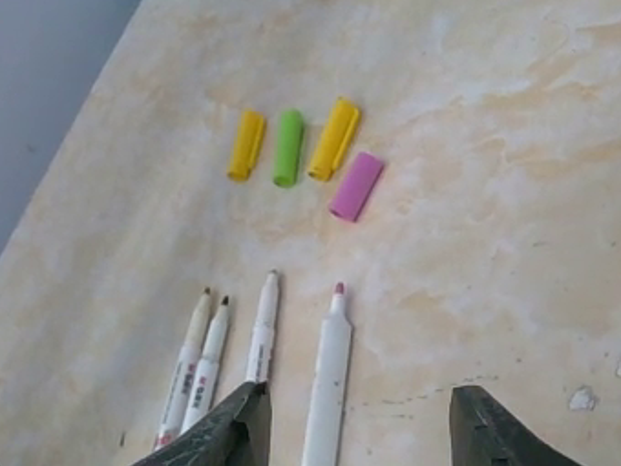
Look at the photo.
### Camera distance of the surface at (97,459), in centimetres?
around 37.7 cm

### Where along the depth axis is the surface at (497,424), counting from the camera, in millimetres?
around 117 mm

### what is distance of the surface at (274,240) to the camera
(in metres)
around 0.359 m

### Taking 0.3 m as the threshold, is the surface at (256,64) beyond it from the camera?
yes

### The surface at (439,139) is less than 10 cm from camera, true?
no

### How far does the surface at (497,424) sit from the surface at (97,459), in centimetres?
around 31.0 cm

